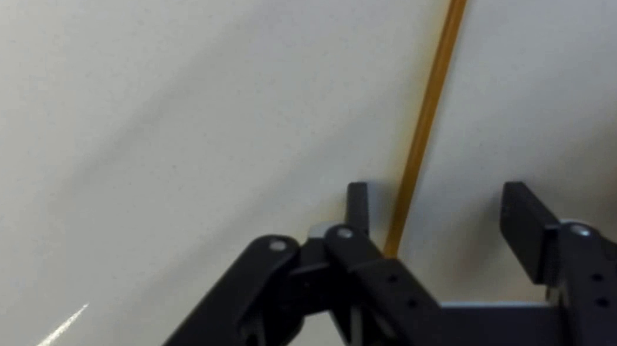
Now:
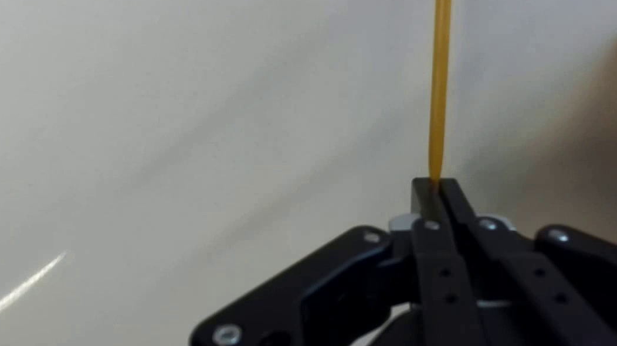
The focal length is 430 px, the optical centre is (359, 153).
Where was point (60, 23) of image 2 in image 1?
[12, 95]
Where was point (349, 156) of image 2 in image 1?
hidden
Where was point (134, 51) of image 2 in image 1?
[100, 121]
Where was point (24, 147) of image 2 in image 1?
out of view
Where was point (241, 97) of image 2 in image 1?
[228, 166]
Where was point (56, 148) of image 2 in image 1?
[16, 238]
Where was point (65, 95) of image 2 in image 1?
[23, 176]
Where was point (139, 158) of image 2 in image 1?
[113, 244]
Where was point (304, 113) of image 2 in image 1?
[304, 181]
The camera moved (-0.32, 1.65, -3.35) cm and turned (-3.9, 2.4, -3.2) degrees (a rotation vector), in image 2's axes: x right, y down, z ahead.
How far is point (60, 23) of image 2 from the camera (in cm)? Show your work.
In image 1: (12, 95)
Lens distortion: small
With the camera's turn undone = (12, 95) rotated by (3.9, -2.4, 3.2) degrees = (-19, 41)
Shift in x = -19 - 60 = -79 px
Pixels from centre = -19 - 359 = -378 px
Depth = (focal length * move right - pixels from centre * move ahead) / shift = (430 * (-0.32) - (-378) * (-3.35)) / (-79) = (-137.6 - 1266.3) / (-79) = -1403.9 / (-79) = 17.8 cm
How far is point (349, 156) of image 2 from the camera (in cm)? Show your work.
In image 1: hidden, so can't triangulate
Estimated depth: about 20.9 cm
